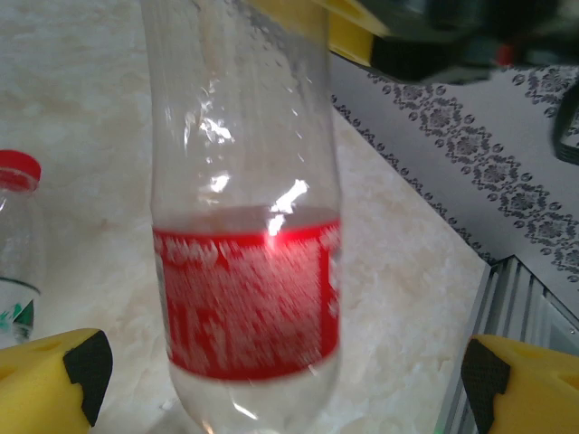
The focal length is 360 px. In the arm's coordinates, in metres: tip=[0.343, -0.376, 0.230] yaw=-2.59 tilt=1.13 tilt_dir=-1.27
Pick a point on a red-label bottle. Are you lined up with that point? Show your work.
Red-label bottle: at (245, 308)
Going straight down, the gripper lands at: (275, 355)
Gap right in the image ≈ -0.012 m
Gap up in the image ≈ 0.010 m
Image right, in the arm's axes = (cos(yaw), sin(yaw)) = (cos(-2.59), sin(-2.59)) = (-0.852, -0.524)
Image up, in the arm's axes = (-sin(yaw), cos(yaw)) = (0.524, -0.852)
Move = gap right × image right + gap up × image up = -0.012 × (-0.852, -0.524) + 0.010 × (0.524, -0.852) = (0.015, -0.002) m
Goal = tip + move = (0.343, -0.376) + (0.015, -0.002) = (0.358, -0.378) m
Distance to move = √(0.015² + (-0.002)²) = 0.015 m
Lined up (within 0.02 m)? 0.015 < 0.02, so yes
